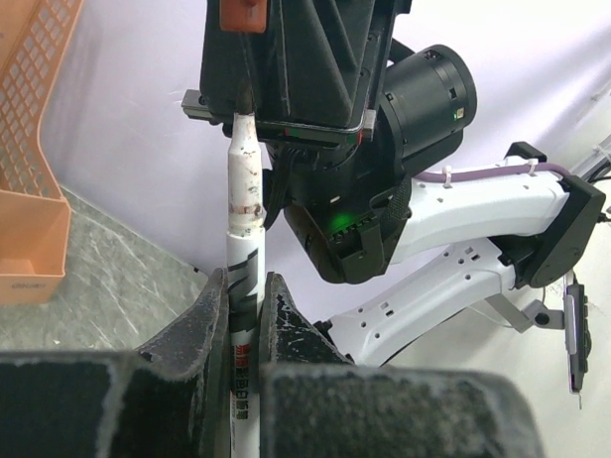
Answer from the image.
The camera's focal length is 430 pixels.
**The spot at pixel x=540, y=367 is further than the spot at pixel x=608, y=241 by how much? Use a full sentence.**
The distance from the camera to the spot at pixel x=540, y=367 minus the distance to the spot at pixel x=608, y=241 comes out to 17.1 cm.

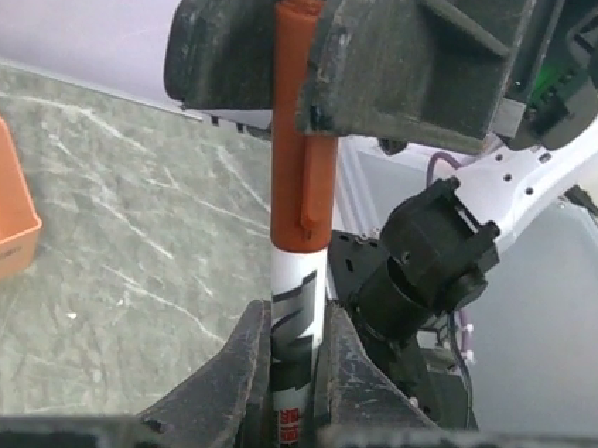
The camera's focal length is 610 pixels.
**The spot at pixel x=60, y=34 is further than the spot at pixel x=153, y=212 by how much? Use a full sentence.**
The distance from the camera to the spot at pixel x=60, y=34 minus the distance to the spot at pixel x=153, y=212 comes out to 8.5 cm.

